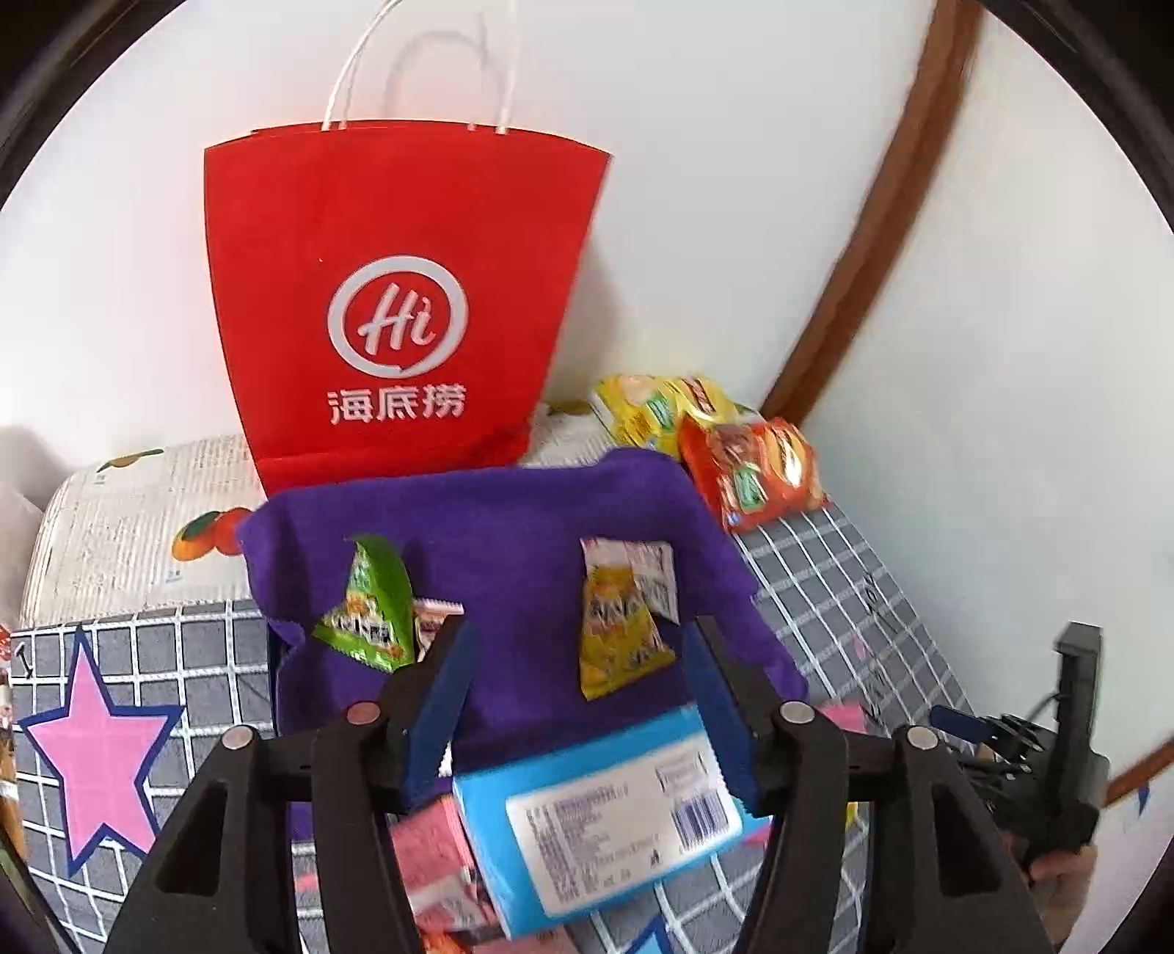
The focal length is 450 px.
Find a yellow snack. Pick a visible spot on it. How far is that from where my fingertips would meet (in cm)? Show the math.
Where the fingertips would meet: pixel (577, 627), depth ≈ 13.1 cm
Yellow snack: pixel (621, 647), depth ≈ 26.6 cm
Ahead = object depth − fingertip depth = 26.6 − 13.1 = 13.5 cm
Right of the fingertips ≈ 2.7 cm
Down from the fingertips ≈ 4.9 cm
Distance = √(ahead² + right² + down²) = √(13.5² + 2.7² + 4.9²) = 14.6 cm
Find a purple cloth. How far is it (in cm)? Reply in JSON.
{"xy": [491, 541], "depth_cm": 32.7}
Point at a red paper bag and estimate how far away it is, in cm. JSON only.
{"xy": [393, 266], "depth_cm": 20.3}
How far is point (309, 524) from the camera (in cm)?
27.2
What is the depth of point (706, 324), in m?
0.503
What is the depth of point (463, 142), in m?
0.164
